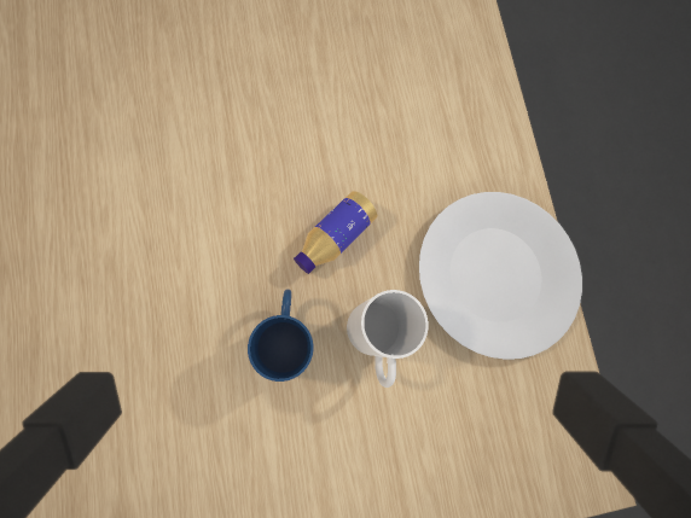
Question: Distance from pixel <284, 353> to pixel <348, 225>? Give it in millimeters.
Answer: 196

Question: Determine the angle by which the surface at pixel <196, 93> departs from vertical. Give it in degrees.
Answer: 90

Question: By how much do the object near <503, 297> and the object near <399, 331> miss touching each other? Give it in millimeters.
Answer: 43

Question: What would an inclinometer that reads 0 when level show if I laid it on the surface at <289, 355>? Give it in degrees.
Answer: 0

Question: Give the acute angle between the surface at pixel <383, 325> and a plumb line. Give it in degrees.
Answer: 90

